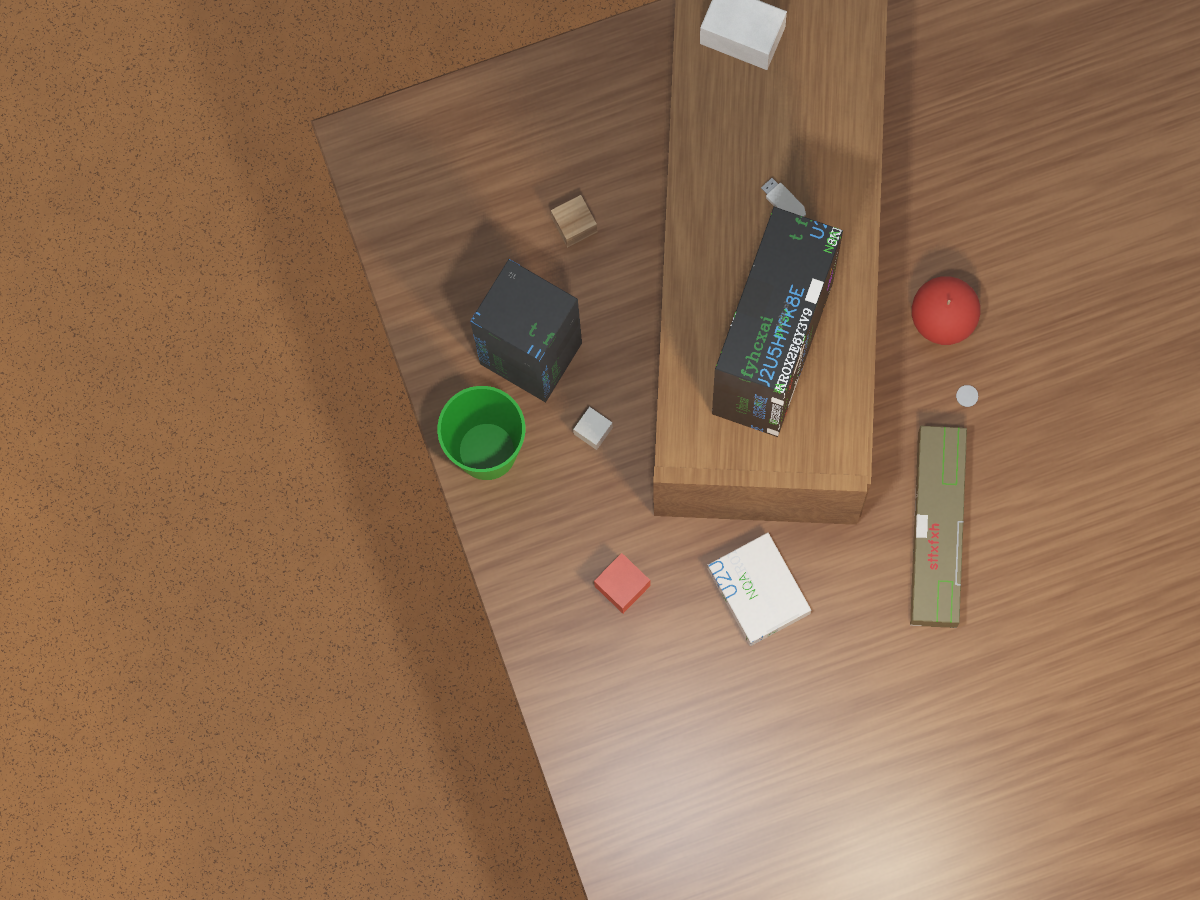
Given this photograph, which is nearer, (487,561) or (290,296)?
(487,561)

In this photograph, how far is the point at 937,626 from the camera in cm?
361.7

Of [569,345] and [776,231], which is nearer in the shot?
[776,231]

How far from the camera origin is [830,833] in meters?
3.588

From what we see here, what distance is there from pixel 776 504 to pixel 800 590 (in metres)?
0.101

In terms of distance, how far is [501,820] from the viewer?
445.2 cm

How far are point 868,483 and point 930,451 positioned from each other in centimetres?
17.4

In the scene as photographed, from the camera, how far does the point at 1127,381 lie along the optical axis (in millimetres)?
3663

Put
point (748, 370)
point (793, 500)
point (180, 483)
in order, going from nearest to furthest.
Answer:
point (748, 370) → point (793, 500) → point (180, 483)

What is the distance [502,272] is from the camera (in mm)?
3491

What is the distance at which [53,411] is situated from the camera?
14.933 ft

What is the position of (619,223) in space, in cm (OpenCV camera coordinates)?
(1.9, -22.2, 370.0)

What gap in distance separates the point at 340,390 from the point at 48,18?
59.4 cm

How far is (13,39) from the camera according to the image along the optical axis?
4.638 meters

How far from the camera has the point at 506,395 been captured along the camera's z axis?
11.664ft

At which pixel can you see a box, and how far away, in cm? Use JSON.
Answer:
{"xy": [775, 321], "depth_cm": 328.0}

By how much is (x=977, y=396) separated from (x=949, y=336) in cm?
7.3

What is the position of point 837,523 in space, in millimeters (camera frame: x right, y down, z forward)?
(229, 71, 3640)
